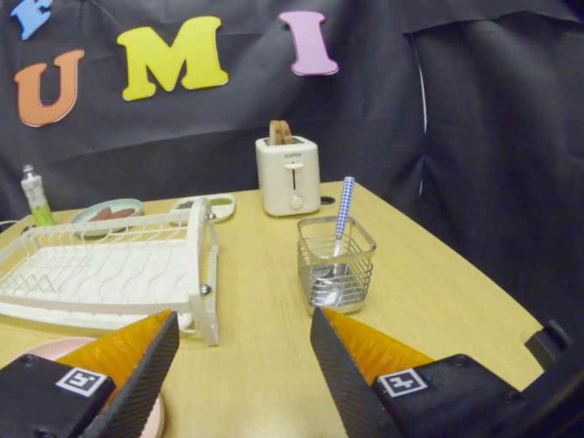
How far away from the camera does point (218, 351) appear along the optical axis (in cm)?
25.0

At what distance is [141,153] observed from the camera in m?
0.749

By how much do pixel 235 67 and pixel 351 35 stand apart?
443 mm

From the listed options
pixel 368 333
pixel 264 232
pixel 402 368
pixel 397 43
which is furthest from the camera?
pixel 397 43

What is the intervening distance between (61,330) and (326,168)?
886 millimetres

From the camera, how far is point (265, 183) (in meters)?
0.573

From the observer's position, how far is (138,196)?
80.2 cm

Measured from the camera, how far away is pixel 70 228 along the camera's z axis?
385 millimetres

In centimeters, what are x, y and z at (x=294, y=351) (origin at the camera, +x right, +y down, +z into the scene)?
(0.8, 16.0, 25.7)

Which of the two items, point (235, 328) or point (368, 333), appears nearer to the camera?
point (368, 333)

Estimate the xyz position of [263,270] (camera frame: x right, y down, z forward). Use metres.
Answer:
(-0.041, 0.090, 0.407)

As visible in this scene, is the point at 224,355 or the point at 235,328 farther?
the point at 235,328

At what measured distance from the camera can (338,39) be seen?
73.2cm

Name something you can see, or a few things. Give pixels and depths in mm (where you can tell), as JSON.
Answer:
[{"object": "table", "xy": [258, 372], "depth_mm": 229}, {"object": "green tube", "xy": [37, 198], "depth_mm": 463}, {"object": "white dish rack", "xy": [97, 274], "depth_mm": 349}, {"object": "wire basket", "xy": [337, 264]}, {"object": "pink plate", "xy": [41, 349]}, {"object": "spoon", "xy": [341, 223], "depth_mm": 331}]

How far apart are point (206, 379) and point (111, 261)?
0.993ft

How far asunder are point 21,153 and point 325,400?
3.842 ft

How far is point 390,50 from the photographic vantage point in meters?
0.775

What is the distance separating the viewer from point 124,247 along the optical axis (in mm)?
430
